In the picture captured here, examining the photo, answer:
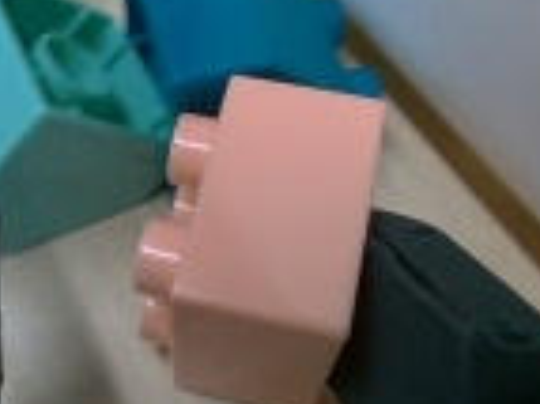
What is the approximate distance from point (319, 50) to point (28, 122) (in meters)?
0.05

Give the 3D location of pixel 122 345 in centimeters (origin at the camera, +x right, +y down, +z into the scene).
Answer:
(-2.2, 2.1, 11.8)

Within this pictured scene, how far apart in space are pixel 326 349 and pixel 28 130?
0.134ft

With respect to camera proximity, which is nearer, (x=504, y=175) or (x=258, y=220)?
(x=258, y=220)

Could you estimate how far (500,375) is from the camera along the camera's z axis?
7.2 cm

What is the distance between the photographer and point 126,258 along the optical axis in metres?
0.12

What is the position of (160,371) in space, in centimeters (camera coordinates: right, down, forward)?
(-1.6, 2.4, 11.7)

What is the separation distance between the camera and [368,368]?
0.09m

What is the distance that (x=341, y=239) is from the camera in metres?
0.09

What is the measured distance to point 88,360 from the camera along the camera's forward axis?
116 mm

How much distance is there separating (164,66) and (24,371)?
50mm

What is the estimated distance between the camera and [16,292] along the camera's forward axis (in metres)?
0.12

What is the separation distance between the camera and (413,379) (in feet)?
0.27

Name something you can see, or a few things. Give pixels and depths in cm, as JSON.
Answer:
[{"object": "pink brick", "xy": [262, 247], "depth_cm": 8.4}, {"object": "dark teal brick", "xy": [224, 5], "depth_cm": 10.1}]

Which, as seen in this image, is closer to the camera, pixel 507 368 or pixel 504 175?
pixel 507 368

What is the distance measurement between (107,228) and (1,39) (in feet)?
0.13

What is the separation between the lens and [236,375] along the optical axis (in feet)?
0.32
